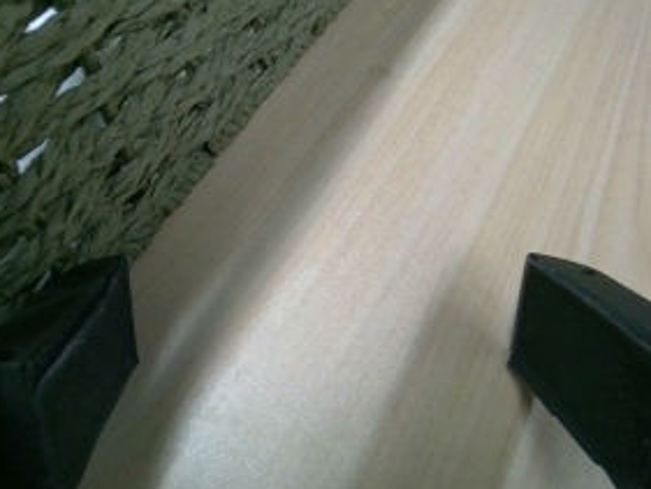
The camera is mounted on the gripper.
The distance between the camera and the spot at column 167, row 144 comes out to 101 mm.
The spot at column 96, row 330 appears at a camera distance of 68 mm.
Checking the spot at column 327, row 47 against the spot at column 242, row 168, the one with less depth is the spot at column 242, row 168.
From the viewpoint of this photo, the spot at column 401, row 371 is 103 mm away.
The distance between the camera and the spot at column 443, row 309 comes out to 111 mm.
